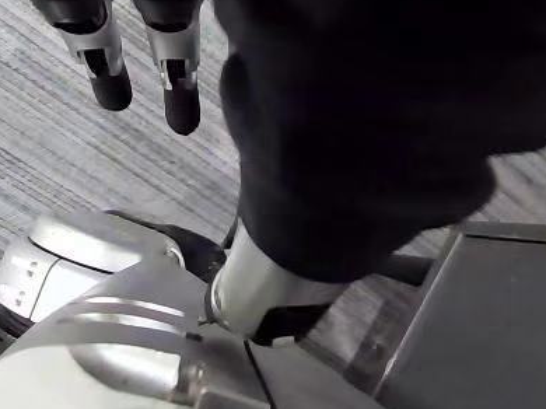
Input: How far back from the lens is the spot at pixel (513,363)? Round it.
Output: 13 in or so.
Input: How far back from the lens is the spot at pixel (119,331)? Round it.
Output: 4 in or so.
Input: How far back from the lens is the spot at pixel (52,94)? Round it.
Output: 21 in or so.
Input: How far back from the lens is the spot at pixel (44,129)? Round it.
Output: 21 in or so.
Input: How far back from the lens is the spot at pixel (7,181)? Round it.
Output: 20 in or so.
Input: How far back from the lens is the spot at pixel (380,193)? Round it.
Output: 3 in or so.
